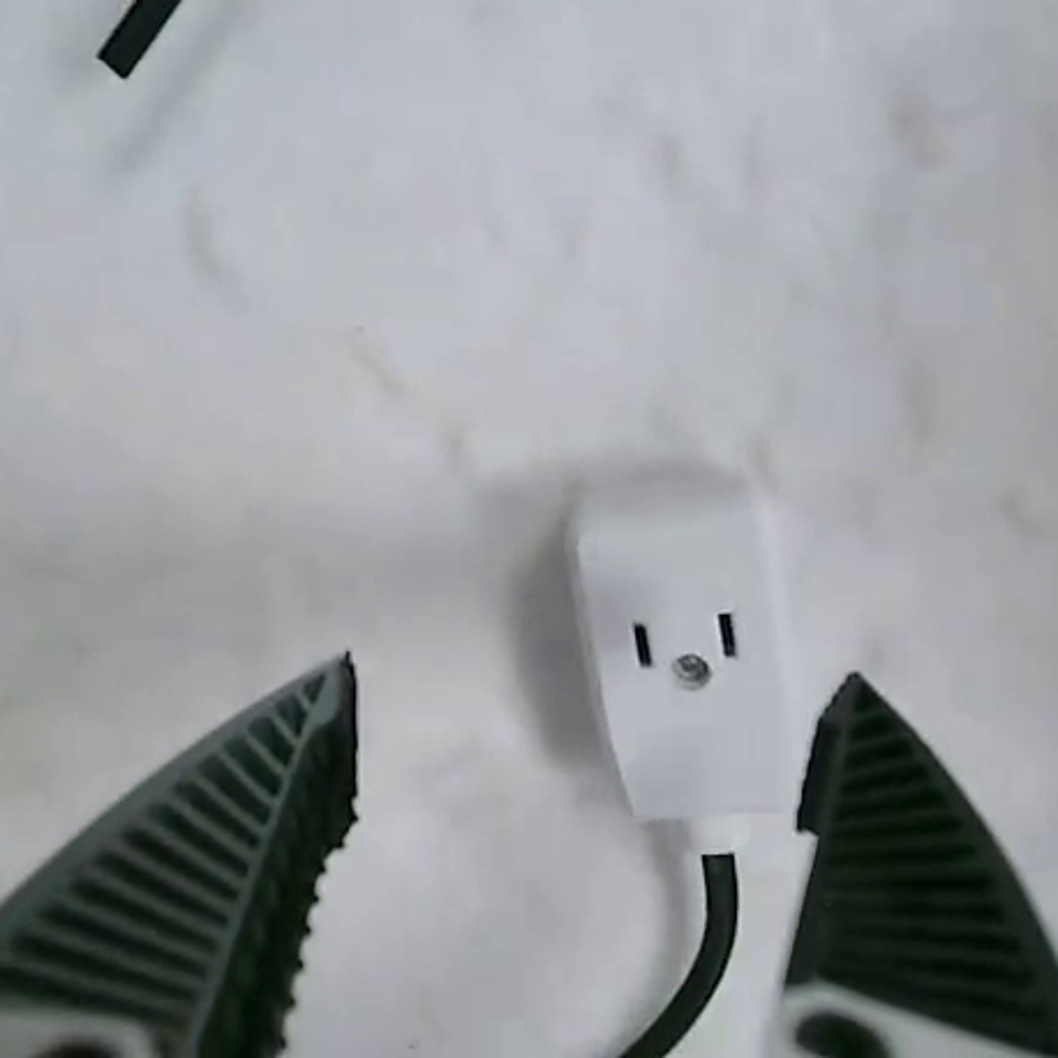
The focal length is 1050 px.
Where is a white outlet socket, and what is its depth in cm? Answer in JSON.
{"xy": [682, 643], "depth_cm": 15.3}
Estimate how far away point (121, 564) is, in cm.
16.3
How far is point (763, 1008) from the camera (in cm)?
17.5
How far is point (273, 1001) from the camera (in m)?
0.091
